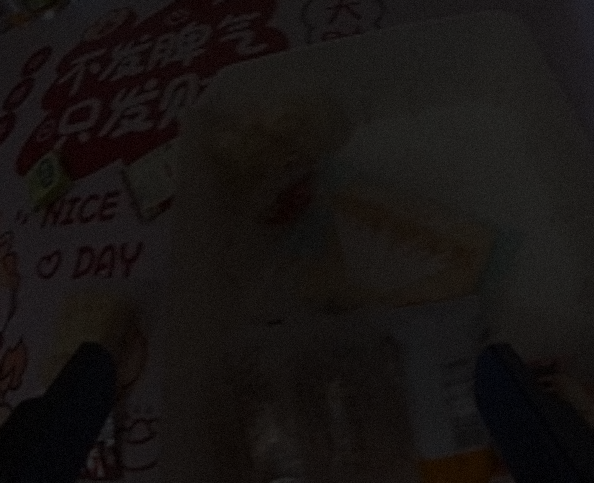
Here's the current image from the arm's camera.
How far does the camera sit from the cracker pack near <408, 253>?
290mm.

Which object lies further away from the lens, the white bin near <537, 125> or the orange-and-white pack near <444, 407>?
The white bin.

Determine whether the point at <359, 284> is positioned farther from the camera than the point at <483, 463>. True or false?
True.

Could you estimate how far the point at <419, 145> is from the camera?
363mm.

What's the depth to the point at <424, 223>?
301mm.

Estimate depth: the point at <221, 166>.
344mm.

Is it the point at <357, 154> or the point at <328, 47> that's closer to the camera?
The point at <328, 47>.

